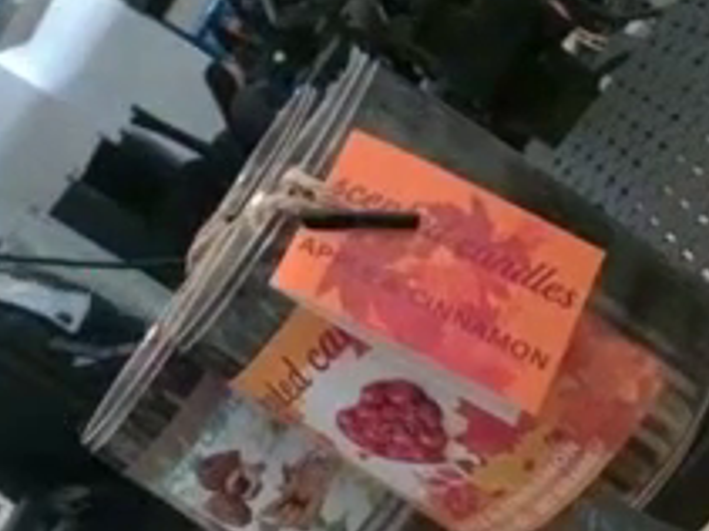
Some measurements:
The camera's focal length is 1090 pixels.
- depth to point (519, 499): 22.1 cm.
- orange label pixel: (441, 357)
